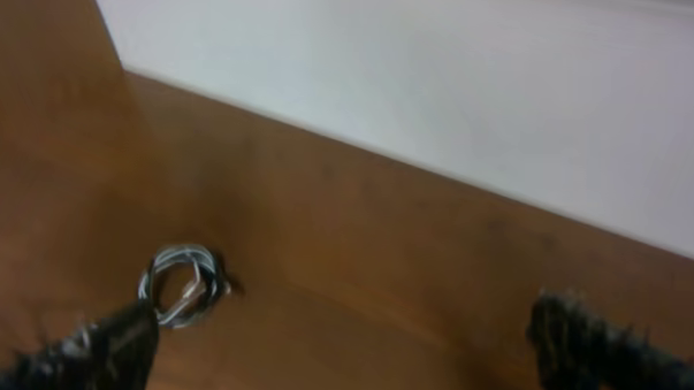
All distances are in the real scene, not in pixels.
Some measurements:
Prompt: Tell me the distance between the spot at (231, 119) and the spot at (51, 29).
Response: 18.1 inches

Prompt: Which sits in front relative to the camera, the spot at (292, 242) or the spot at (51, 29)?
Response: the spot at (292, 242)

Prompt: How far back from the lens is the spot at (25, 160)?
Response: 29.1 inches

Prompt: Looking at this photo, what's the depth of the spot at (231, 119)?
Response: 33.9 inches

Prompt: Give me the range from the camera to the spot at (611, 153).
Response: 22.5 inches

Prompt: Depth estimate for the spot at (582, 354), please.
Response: 3.0 inches

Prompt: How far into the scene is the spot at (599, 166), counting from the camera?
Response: 23.3 inches

